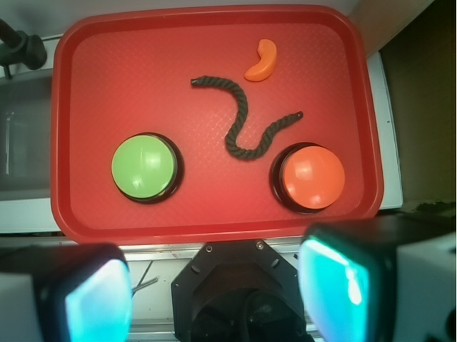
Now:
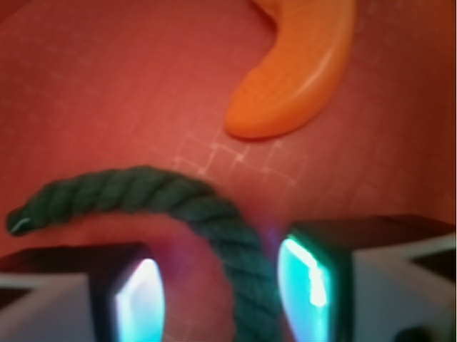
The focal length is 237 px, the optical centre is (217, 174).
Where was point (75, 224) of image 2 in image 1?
[201, 89]
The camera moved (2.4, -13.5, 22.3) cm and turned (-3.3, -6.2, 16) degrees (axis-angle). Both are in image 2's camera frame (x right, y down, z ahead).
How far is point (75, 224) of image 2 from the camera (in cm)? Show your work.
In image 1: (201, 89)
Lens distortion: small
Without the rotation = (201, 89) rotated by (3.3, 6.2, -16) degrees = (201, 78)
Shift in y = 78 - 224 = -146 px
Pixels from centre = 78 - 174 = -96 px
Depth = (focal length * move down - pixels from centre * move ahead) / shift = (237 * (-13.5) - (-96) * 22.3) / (-146) = (-3199.5 - (-2140.8)) / (-146) = -1058.7 / (-146) = 7.3 cm
